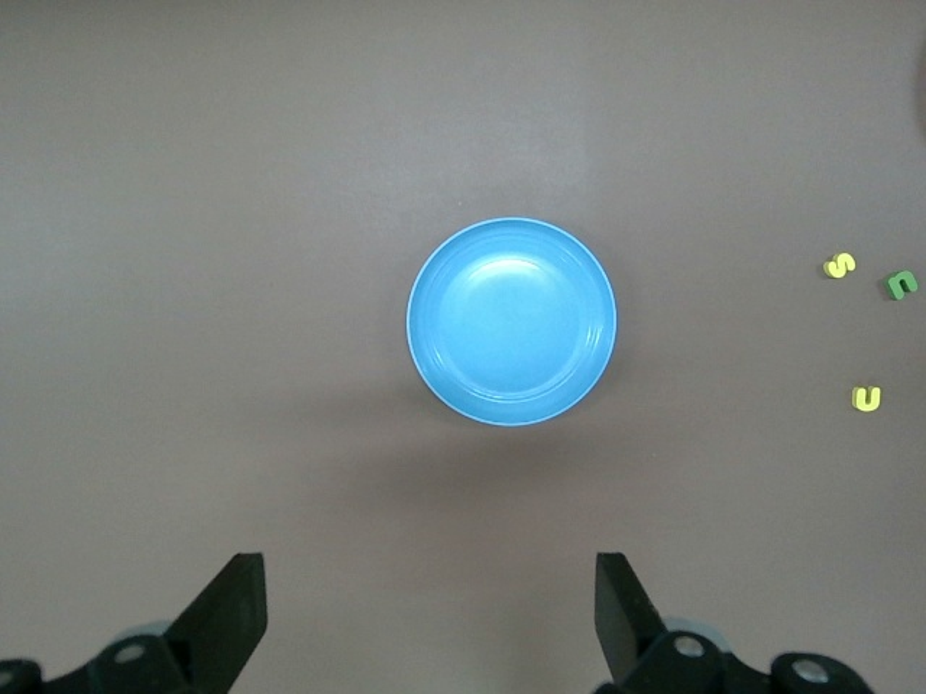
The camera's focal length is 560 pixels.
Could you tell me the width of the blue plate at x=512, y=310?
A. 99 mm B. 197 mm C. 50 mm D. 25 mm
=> B
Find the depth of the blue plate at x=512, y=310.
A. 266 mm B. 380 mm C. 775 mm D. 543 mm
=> D
